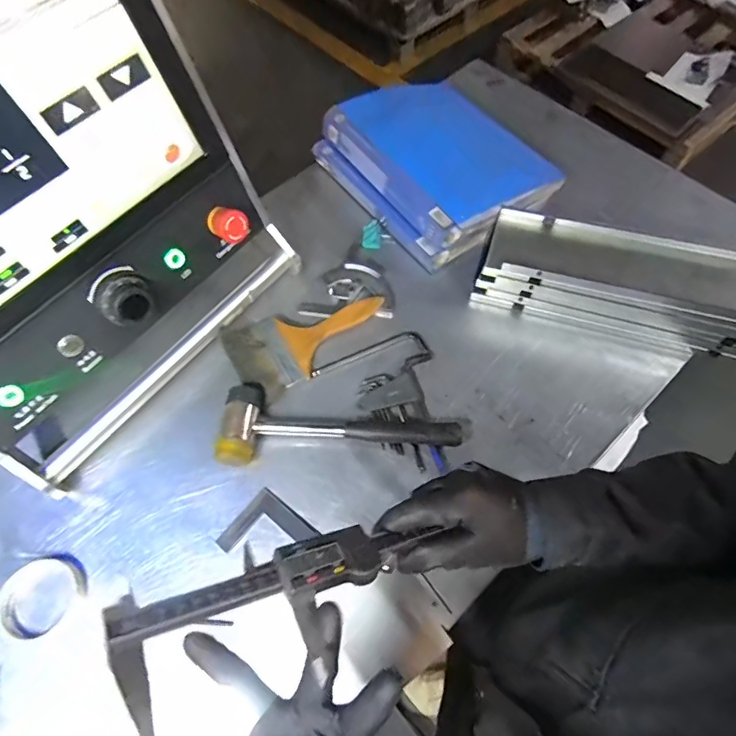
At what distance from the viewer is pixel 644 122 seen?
2.115 metres

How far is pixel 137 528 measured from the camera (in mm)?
564

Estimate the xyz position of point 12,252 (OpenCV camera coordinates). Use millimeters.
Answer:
(-331, -107, 440)

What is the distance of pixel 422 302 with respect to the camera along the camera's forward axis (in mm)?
697

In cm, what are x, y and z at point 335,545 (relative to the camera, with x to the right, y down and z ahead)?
(-2.3, 12.9, 33.4)

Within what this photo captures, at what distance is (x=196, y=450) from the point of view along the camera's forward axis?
60.8cm

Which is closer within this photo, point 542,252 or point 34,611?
point 34,611

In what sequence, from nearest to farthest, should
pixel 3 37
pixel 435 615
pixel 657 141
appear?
pixel 3 37, pixel 435 615, pixel 657 141

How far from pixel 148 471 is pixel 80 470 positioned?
0.283 feet

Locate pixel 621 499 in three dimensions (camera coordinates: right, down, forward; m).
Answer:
(0.206, 0.106, 0.371)

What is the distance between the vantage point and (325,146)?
0.789 meters

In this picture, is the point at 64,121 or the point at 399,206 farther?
the point at 399,206

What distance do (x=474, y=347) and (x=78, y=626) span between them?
0.584 metres

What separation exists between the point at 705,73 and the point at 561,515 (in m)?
2.614

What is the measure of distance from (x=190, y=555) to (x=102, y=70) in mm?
504

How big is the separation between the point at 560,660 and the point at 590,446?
304 mm

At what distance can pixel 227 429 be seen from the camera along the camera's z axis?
56.9 cm

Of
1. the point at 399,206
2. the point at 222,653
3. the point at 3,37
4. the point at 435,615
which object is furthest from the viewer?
the point at 399,206

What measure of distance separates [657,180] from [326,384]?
651 mm

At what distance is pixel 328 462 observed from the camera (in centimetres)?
58.8

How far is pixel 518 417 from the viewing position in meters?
0.602

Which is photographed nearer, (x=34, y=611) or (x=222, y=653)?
(x=222, y=653)

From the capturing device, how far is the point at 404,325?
672 mm
